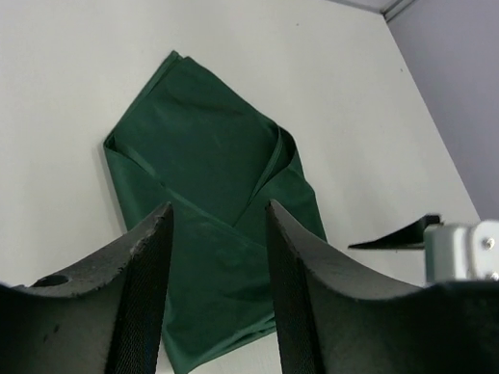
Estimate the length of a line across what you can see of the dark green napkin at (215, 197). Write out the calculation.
Actual size ≈ 32.7 cm
Edge pixels: (170, 54), (260, 337)
Size in pixels = √((260 - 170)² + (337 - 54)²) = 297 px
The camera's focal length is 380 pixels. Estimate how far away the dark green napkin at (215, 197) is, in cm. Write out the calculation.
Distance = focal length × actual size / size in pixels = 380 × 32.7 / 297 = 41.8 cm
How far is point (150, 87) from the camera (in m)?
0.422
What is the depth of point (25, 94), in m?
0.347
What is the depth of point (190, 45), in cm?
48.1
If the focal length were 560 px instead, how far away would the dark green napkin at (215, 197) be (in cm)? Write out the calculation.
Distance = focal length × actual size / size in pixels = 560 × 32.7 / 297 = 61.7 cm
